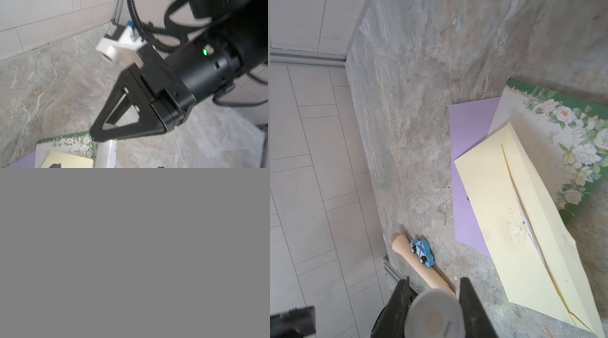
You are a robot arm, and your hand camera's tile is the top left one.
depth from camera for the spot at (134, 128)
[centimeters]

About 13.7 cm.

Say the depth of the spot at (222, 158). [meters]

About 0.428 m.

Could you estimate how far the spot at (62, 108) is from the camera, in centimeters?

About 35.2 cm.

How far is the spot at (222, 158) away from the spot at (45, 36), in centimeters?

About 66.5 cm.

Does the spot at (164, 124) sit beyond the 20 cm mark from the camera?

No.

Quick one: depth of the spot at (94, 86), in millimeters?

About 432 mm.

